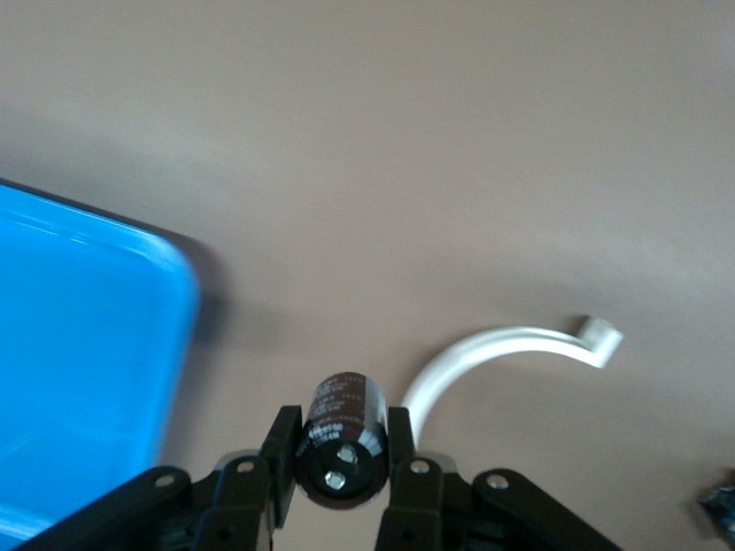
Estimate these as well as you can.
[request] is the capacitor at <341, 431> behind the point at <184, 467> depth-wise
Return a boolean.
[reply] false
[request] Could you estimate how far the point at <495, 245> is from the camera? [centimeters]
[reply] 28.2 centimeters
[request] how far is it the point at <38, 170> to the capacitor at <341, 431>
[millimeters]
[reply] 280 millimeters
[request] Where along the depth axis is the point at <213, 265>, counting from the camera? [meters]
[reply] 0.287 meters
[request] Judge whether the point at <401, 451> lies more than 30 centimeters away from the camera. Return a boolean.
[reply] false
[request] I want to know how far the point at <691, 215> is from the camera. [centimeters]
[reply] 27.7 centimeters
